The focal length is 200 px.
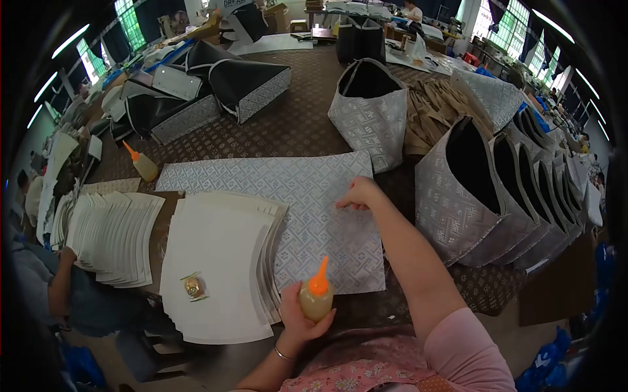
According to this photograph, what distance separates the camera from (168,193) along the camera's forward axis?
490 millimetres

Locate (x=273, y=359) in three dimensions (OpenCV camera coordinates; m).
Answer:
(-0.087, 0.321, 0.300)

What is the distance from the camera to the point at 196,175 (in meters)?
0.534

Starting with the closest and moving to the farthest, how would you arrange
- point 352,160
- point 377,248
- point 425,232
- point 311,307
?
1. point 311,307
2. point 425,232
3. point 377,248
4. point 352,160

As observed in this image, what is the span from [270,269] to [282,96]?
64.2 cm

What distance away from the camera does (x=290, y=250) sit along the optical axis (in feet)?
1.430

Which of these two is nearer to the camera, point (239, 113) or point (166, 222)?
point (166, 222)

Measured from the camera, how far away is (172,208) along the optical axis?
47.0cm

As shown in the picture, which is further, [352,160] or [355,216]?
[352,160]

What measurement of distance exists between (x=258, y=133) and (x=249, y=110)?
98 mm

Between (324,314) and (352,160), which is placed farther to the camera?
(352,160)

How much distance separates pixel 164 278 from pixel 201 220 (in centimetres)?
19.0

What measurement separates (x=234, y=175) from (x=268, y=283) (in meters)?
0.310

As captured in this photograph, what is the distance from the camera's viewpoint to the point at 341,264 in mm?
422

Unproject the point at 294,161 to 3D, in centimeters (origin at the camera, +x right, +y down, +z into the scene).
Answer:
(-6.3, -10.8, 55.6)

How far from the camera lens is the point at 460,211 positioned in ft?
0.886

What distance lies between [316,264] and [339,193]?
0.187 metres

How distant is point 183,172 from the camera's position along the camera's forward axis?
1.778ft

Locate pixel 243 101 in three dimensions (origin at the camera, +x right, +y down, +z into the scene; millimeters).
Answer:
(-233, -311, 556)

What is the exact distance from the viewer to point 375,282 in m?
0.381

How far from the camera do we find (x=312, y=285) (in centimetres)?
29.1

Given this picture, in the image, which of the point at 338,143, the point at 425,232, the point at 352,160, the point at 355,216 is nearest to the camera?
the point at 425,232

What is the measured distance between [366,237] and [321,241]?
104mm
